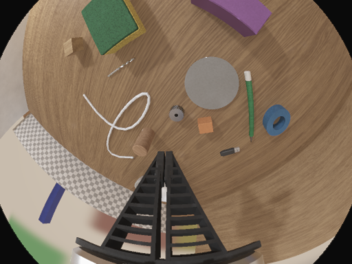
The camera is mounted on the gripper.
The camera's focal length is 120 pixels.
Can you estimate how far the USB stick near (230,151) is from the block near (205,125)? Roughly 9.9 cm in a straight line.
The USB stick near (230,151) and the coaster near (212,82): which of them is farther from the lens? The USB stick sits farther back.
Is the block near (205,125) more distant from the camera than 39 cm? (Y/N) N.
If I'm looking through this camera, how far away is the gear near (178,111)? It's 18.7 cm away.
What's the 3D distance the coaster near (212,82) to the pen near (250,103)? My estimate is 7.3 cm.
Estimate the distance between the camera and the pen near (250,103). It's 16.4 cm away.
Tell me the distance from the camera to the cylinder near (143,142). Around 20.0 cm.
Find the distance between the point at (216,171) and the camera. Estimated at 29.8 cm.
